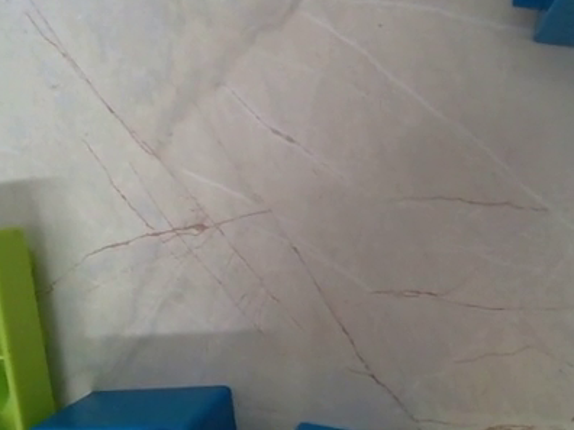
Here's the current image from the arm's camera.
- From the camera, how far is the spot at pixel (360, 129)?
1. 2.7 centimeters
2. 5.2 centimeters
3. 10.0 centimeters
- 3. 10.0 centimeters
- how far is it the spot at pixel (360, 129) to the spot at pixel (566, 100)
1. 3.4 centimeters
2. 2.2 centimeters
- 1. 3.4 centimeters
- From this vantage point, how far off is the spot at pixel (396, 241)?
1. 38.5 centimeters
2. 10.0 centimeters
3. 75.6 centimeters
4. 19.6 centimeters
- 2. 10.0 centimeters
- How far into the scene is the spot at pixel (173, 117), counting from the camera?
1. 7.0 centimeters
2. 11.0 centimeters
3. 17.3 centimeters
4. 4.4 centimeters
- 2. 11.0 centimeters
